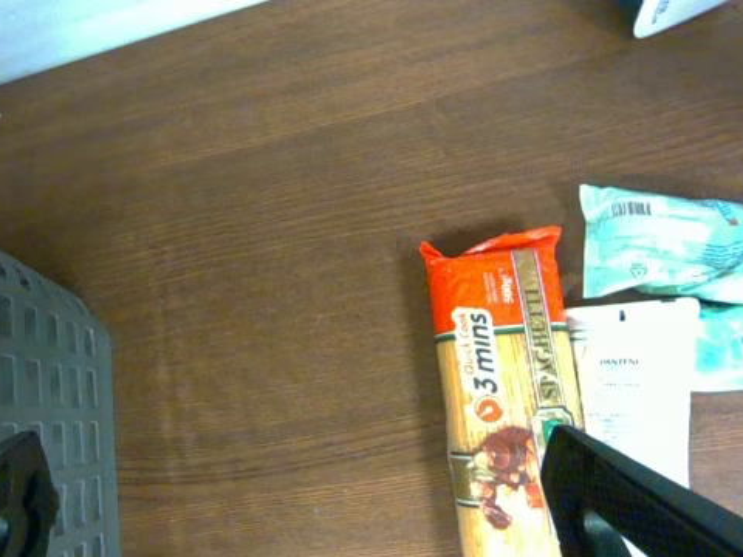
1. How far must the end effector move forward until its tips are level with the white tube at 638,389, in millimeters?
165mm.
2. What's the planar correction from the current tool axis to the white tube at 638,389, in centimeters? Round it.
20cm right, then 11cm down.
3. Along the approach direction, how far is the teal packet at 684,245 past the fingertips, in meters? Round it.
0.23m.
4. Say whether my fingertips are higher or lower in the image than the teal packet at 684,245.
Lower.
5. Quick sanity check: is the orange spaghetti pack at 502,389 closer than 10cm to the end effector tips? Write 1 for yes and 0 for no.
0
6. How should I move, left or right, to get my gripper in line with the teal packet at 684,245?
Right.
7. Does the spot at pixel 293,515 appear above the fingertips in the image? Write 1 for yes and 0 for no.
0.
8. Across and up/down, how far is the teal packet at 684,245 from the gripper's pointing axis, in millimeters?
247mm right, then 48mm down.
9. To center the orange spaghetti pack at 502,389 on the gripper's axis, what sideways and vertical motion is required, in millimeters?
128mm right, then 128mm down.
